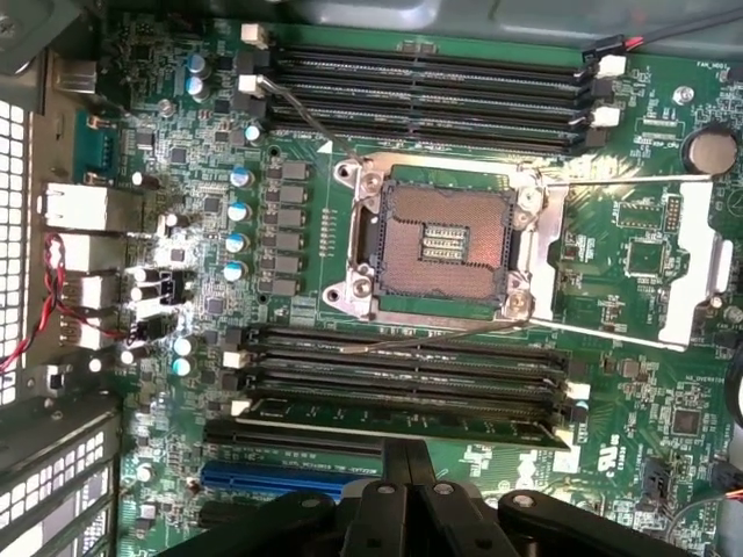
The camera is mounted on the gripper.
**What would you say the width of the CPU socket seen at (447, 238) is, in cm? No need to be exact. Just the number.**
6

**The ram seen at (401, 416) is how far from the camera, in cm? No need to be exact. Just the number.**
20

